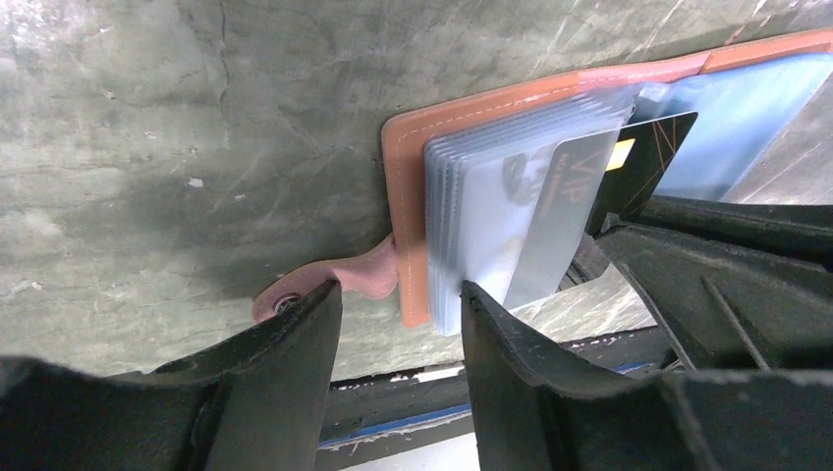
**Question:** Which side of the silver card at (565,196) would you tap to send it toward the middle of the picture, right or left?
A. left B. right
**Answer:** B.

**Question:** With the picture turned half a revolution, where would the silver card at (565,196) lie relative to the gripper, right or left?
A. right B. left
**Answer:** B.

